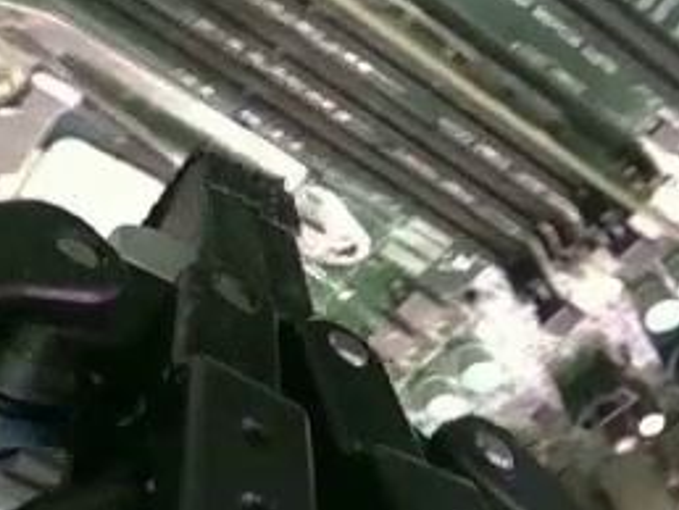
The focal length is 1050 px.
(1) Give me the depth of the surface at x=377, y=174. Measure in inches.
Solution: roughly 8.7 inches
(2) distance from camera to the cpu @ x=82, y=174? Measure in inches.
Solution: roughly 8.1 inches
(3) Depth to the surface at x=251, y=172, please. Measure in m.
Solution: roughly 0.166 metres
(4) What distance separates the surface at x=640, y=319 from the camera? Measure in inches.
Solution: roughly 9.7 inches
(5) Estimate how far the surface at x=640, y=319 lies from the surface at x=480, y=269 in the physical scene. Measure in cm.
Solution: roughly 3.7 centimetres
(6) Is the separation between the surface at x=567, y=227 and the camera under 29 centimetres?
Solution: yes
